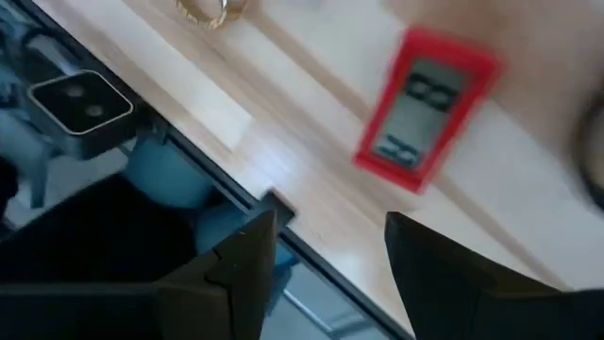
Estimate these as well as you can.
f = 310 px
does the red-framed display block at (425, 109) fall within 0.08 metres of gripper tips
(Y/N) Y.
